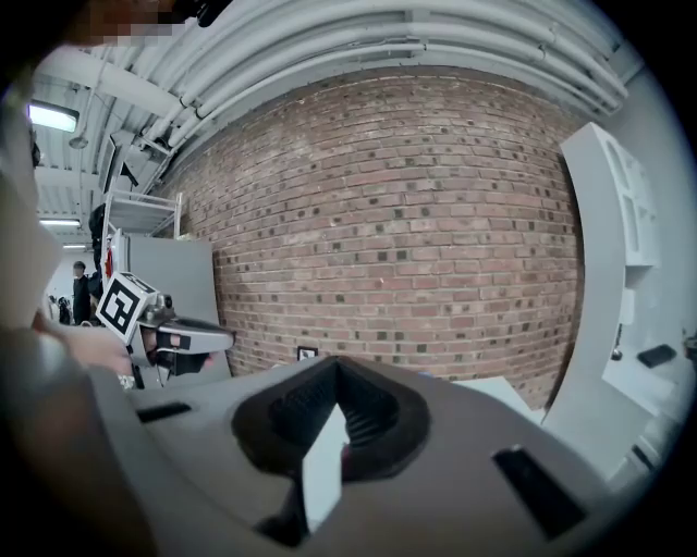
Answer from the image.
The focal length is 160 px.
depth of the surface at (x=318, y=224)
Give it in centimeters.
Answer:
Estimated at 73 centimeters.
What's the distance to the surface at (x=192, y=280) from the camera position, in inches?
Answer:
28 inches from the camera.
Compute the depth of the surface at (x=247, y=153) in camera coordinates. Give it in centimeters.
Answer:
Somewhere near 81 centimeters.
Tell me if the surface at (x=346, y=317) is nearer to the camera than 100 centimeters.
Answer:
Yes
